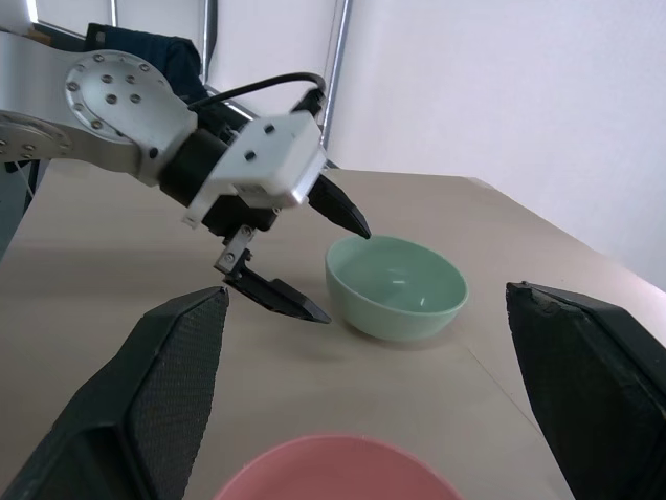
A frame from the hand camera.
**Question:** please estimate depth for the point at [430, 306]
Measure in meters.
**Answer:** 0.391

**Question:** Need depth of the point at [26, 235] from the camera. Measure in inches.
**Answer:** 14.7

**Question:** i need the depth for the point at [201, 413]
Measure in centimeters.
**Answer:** 8.2

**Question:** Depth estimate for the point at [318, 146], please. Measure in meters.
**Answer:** 0.217

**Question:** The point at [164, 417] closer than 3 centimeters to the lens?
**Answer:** no

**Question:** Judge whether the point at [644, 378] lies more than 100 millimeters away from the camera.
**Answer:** no

